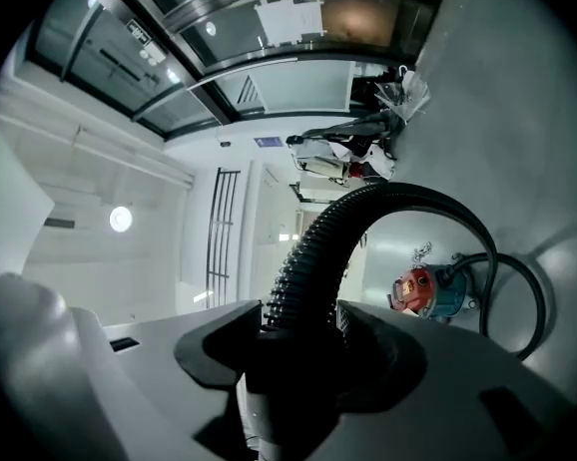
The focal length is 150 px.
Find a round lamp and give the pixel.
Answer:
(121, 219)

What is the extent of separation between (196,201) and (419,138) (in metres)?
4.89

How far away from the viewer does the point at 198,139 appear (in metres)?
2.46

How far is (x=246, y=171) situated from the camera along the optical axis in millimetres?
3263

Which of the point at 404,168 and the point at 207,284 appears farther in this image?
the point at 207,284

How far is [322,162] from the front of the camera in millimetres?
2107

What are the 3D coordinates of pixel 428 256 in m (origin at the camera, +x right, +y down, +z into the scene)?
(1.206, 0.235, 0.992)

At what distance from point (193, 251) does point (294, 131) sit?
3916 mm

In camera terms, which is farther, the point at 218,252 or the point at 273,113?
the point at 218,252

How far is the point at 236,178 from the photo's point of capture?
3628 mm

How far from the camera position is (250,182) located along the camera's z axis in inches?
130.43

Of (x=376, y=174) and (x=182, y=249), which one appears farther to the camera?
(x=182, y=249)

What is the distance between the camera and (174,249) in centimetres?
387.9

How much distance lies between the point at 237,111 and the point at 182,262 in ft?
13.71

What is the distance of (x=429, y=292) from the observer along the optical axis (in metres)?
0.56

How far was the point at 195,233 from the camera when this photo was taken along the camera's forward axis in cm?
387.2

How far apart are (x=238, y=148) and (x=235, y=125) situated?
1.613 ft

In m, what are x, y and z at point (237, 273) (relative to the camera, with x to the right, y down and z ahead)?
(-1.137, 0.955, 3.198)
